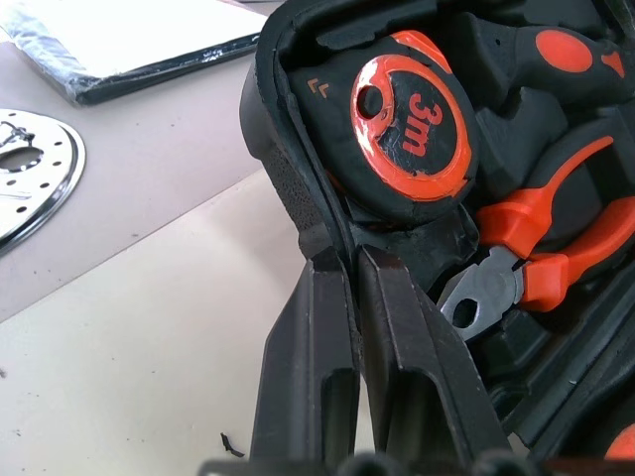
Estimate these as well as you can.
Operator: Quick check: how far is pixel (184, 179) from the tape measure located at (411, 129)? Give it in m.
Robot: 0.17 meters
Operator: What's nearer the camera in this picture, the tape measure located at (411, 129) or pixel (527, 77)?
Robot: the tape measure located at (411, 129)
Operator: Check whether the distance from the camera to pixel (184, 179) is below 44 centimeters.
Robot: yes
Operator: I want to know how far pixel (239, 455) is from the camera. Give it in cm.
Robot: 14 centimeters
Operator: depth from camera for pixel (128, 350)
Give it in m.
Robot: 0.17 meters
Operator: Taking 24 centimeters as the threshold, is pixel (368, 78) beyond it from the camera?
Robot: no
